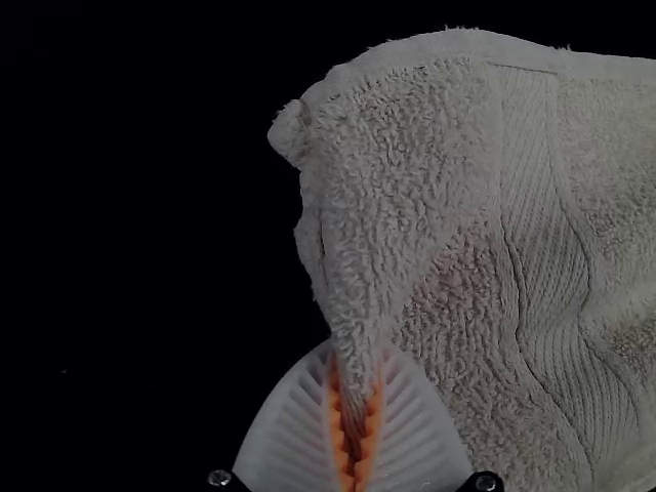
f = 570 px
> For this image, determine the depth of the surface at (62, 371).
Approx. 192 millimeters.
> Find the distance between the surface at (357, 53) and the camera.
Approx. 253 millimeters.
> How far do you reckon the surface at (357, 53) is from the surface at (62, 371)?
Approx. 195 millimeters.
